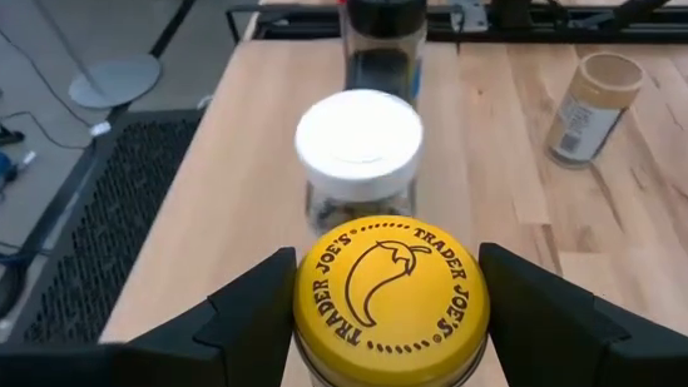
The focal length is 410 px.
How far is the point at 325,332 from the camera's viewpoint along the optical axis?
92 millimetres

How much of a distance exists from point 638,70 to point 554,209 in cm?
15.6

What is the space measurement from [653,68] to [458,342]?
0.66m

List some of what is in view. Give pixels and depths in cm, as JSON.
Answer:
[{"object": "yellow-topped jar", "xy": [390, 306], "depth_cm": 9.5}]

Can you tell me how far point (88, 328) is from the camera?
56.7 centimetres

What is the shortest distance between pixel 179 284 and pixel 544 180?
0.39m

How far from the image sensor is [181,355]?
0.172 feet

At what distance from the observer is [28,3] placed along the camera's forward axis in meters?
2.46

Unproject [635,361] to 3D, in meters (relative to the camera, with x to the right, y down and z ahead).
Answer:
(0.038, 0.022, 0.051)

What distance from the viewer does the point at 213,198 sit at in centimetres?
26.9

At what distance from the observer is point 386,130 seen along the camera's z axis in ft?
0.47

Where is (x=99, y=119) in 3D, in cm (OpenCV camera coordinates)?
(-104.5, -31.6, 175.6)

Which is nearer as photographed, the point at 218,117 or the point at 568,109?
the point at 218,117

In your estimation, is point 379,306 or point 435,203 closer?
point 379,306

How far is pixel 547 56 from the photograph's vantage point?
23.18 inches

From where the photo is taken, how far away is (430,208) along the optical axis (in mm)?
255

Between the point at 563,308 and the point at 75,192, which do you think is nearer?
the point at 563,308

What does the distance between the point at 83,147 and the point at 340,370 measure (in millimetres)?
1900
